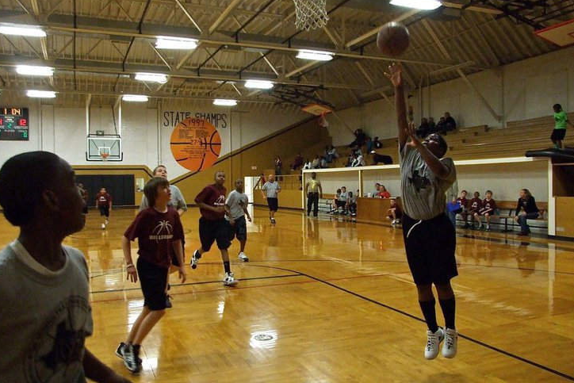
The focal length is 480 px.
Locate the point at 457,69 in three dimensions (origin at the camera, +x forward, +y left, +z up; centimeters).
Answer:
(1940, -686, 490)

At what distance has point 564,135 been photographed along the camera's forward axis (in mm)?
14705

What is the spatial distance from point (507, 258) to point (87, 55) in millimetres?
18833

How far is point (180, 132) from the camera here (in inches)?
1126

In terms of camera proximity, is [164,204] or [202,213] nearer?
[164,204]

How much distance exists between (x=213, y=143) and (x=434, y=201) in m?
26.5

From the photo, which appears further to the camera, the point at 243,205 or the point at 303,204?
the point at 303,204

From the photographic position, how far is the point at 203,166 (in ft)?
96.1

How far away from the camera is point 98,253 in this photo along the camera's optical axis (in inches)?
406

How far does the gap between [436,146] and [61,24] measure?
507 inches

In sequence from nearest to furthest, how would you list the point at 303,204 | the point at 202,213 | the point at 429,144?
the point at 429,144, the point at 202,213, the point at 303,204

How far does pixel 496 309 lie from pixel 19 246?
214 inches

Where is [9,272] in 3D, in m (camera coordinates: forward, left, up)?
(1.26, 0.73, -0.21)

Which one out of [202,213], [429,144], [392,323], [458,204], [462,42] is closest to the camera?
[429,144]

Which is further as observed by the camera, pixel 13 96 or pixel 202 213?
pixel 13 96

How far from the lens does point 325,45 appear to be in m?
16.8

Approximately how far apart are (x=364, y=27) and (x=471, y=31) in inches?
157

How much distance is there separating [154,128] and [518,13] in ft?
66.0

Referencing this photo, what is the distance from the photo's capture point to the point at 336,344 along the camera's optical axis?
174 inches

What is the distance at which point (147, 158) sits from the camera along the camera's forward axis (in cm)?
2780

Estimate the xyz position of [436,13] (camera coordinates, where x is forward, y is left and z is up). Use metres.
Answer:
(14.32, -4.43, 5.26)

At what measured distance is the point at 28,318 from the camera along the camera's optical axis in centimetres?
128

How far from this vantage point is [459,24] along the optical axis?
710 inches
